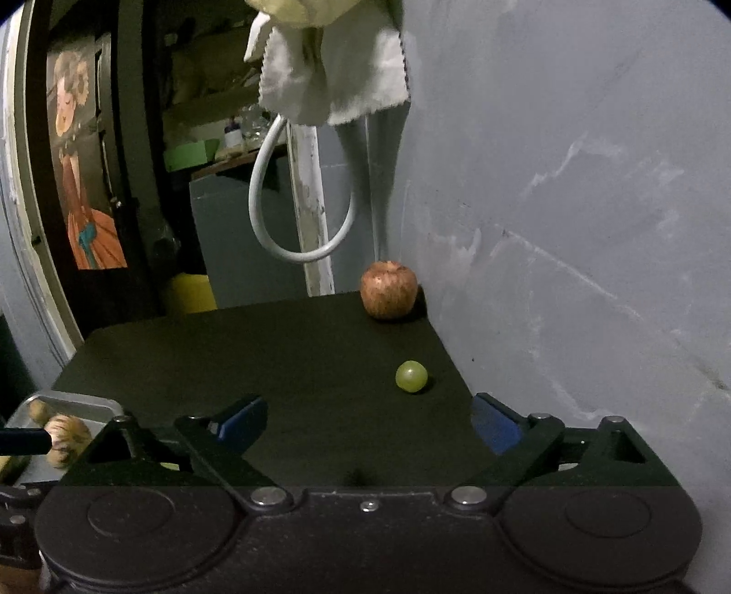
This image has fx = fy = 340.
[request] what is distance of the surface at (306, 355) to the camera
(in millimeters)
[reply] 327 mm.
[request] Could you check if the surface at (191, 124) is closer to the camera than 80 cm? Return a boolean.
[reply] False
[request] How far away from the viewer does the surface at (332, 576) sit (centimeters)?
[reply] 3.7 cm.
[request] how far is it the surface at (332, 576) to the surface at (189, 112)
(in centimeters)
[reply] 209.3 cm.
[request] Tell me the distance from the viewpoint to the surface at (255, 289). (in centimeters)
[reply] 109.4 cm.
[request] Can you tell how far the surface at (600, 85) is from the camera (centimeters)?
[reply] 8.6 cm.
